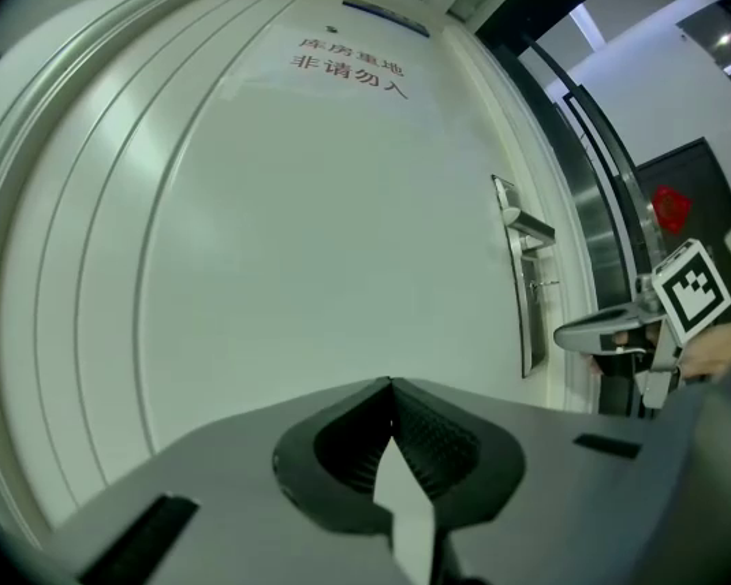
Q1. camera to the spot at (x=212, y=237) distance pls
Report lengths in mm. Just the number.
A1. 153

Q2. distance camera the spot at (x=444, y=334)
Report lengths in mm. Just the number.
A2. 210

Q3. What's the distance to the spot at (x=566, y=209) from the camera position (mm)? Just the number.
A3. 285

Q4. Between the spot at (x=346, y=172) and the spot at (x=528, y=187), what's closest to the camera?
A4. spot at (x=346, y=172)

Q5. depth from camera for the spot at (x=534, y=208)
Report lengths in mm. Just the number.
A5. 293

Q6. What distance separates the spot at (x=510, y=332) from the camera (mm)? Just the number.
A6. 245

